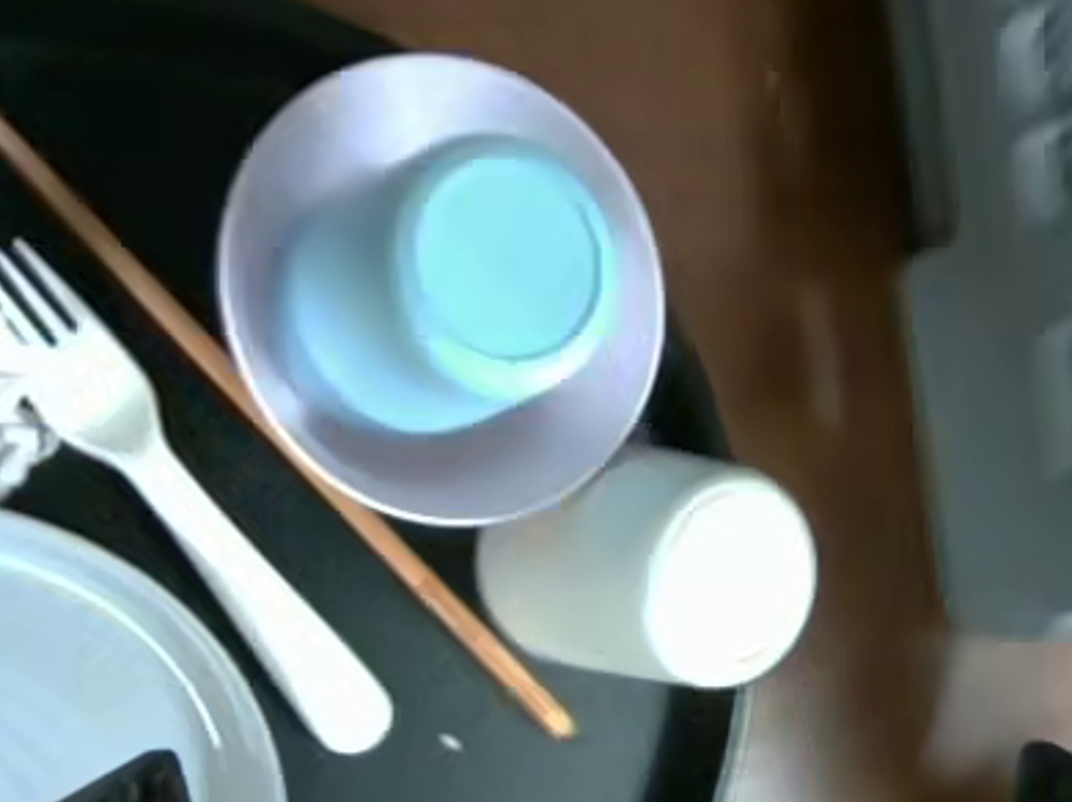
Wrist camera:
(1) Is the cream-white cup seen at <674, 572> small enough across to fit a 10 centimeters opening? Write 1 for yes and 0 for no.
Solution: 1
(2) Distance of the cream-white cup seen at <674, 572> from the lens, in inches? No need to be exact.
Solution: approx. 9 inches
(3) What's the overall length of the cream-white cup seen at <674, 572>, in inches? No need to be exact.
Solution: approx. 4 inches
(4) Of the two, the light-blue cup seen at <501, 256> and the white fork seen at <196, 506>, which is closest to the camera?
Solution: the light-blue cup
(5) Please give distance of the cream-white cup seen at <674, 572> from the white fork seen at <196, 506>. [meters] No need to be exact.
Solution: approx. 0.13 meters
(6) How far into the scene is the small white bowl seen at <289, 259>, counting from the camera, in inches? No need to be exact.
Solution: approx. 8 inches
